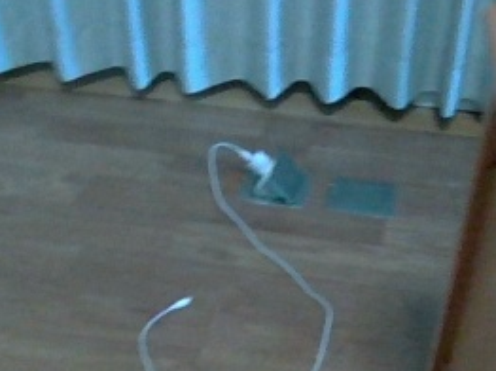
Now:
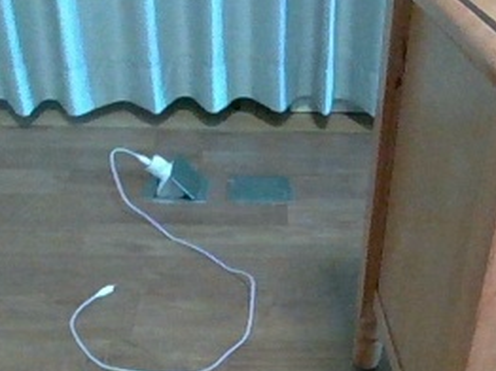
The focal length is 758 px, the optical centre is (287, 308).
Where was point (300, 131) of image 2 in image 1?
[418, 130]
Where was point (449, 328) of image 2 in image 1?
out of view
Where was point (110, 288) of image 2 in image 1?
[187, 300]
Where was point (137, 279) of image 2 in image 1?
[215, 292]
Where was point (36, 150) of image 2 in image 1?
[146, 127]
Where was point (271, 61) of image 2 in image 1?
[395, 55]
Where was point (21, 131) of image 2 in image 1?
[135, 103]
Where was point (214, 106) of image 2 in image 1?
[330, 96]
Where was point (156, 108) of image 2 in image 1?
[270, 94]
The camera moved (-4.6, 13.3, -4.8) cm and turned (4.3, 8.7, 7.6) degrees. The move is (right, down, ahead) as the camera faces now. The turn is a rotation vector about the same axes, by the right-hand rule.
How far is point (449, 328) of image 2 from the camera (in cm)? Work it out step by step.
In image 1: out of view, so can't triangulate
Estimated depth ≈ 54.0 cm
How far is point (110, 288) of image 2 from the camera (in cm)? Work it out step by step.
In image 1: (187, 300)
Lens distortion: small
With the camera's turn undone = (187, 300) rotated by (-4.3, -8.7, -7.6) degrees = (70, 379)
Parallax in y = 379 - 288 = 91 px
Pixels from centre = 379 - 308 = 71 px
Depth = (focal length * move down - pixels from centre * move ahead) / parallax = (758 * 13.3 - 71 * (-4.8)) / 91 = (10081.4 - (-340.8)) / 91 = 10422.2 / 91 = 114.5 cm
